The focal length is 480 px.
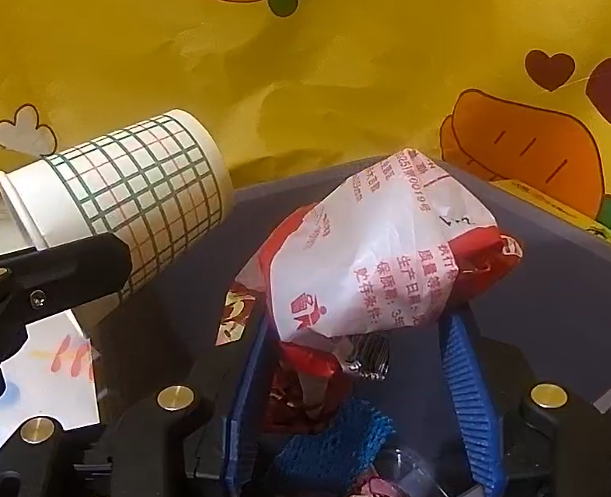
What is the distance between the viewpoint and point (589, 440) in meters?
0.06

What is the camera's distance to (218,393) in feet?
0.28

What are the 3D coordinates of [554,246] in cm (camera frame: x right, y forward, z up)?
(13.1, 22.9, -0.2)

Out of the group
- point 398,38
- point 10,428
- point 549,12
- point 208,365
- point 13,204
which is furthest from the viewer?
point 398,38

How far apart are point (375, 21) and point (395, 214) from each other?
0.41 meters

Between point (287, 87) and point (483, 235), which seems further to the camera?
point (287, 87)

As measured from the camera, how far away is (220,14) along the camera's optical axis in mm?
429

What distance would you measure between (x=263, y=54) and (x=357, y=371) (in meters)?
0.42

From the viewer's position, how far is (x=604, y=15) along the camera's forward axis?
23.0cm

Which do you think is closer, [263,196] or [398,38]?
[263,196]

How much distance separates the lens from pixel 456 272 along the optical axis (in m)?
0.10

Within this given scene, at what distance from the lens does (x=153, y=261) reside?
16.0 centimetres

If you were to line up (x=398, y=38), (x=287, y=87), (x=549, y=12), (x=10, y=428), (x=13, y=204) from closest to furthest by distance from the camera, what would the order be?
(x=13, y=204)
(x=10, y=428)
(x=549, y=12)
(x=398, y=38)
(x=287, y=87)

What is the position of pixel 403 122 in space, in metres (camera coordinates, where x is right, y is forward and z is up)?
(0.103, 0.488, 0.133)

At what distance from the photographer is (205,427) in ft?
0.26

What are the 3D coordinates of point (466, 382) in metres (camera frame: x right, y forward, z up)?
(0.031, 0.089, -0.027)

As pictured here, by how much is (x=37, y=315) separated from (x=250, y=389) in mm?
66

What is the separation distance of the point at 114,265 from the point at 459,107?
1.046 ft

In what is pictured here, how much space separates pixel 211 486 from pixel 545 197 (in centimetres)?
37.1

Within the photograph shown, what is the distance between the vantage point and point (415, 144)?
471 mm

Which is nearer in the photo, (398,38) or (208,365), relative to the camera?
(208,365)

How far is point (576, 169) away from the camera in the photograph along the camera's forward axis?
32.7cm

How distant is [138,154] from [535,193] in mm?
327
